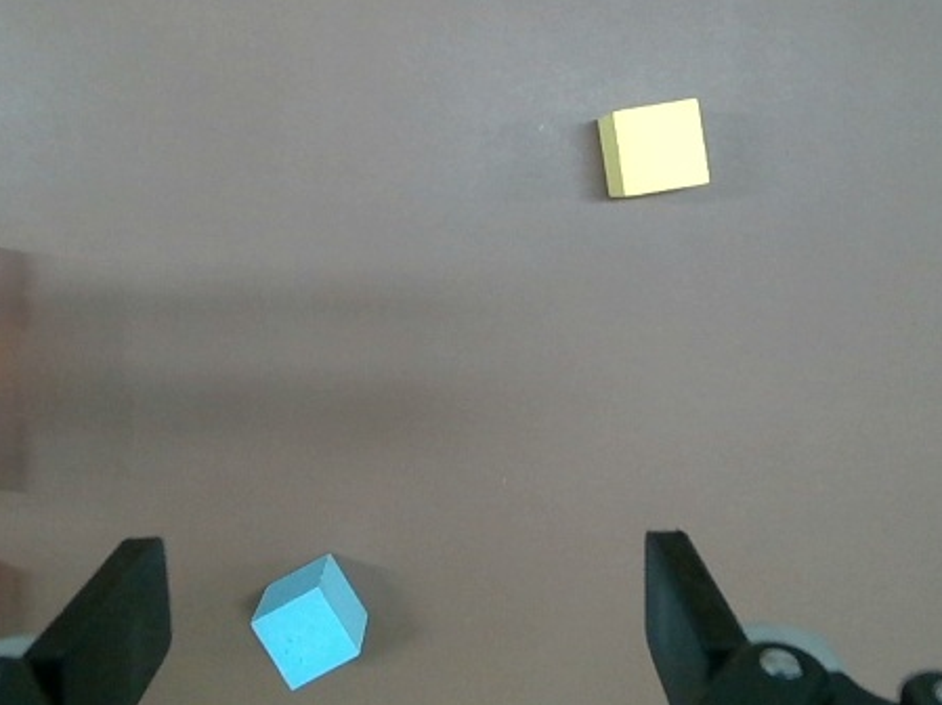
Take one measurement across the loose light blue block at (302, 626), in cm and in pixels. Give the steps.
True span ≈ 7.6 cm
Endpoints: (264, 647), (356, 598)
Span in the image = √((356 - 264)² + (647 - 598)²) = 104 px
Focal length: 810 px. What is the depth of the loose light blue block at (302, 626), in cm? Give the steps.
Depth = focal length × true span / span in the image = 810 × 7.6 / 104 = 59.2 cm
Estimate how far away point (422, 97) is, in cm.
61.3
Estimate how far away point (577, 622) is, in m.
0.647
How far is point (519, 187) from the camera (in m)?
0.617
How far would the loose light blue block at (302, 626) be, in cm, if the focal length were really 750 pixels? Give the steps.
Depth = focal length × true span / span in the image = 750 × 7.6 / 104 = 54.8 cm
